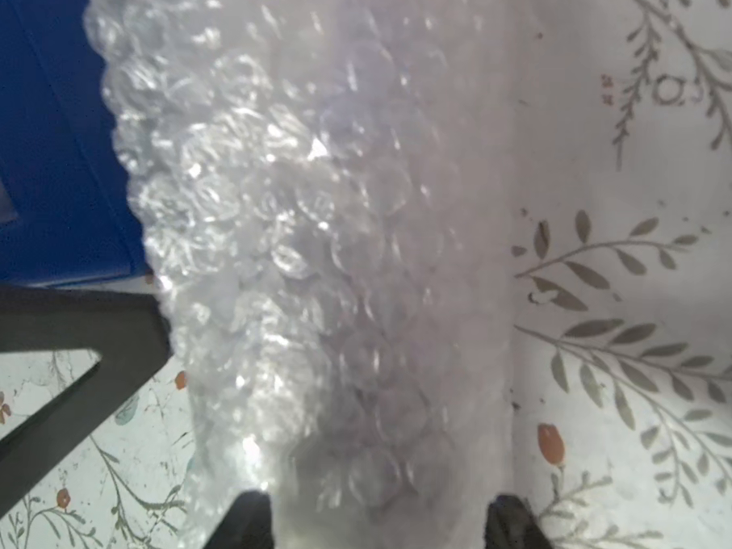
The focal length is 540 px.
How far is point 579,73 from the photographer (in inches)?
4.69

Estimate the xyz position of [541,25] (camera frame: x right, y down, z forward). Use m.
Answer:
(0.041, -0.055, 0.121)

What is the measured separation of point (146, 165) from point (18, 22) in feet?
0.31

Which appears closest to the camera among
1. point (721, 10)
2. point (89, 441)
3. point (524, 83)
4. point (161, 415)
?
point (721, 10)

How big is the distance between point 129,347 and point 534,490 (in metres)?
0.10

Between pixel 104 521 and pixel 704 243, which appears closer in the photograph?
pixel 704 243

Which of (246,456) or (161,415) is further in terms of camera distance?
(161,415)

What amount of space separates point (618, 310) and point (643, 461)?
33 millimetres

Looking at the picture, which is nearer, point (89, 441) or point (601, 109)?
point (601, 109)

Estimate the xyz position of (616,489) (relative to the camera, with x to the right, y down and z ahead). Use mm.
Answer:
(59, 47, 131)

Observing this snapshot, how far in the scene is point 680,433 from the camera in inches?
4.81

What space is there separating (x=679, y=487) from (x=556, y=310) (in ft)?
0.14

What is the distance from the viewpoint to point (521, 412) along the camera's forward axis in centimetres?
14.0

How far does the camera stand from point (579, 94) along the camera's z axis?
0.12 meters

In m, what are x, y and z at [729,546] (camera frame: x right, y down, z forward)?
(0.079, 0.054, 0.121)

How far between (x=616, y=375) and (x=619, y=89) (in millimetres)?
61

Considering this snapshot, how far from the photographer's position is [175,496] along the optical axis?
213mm

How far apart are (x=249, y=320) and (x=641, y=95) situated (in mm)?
95

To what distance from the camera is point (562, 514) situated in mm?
139

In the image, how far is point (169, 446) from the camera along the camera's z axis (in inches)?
8.30

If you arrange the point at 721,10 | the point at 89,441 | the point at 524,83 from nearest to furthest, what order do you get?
the point at 721,10 → the point at 524,83 → the point at 89,441

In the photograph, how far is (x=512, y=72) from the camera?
125mm

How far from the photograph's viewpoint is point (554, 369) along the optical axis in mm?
134
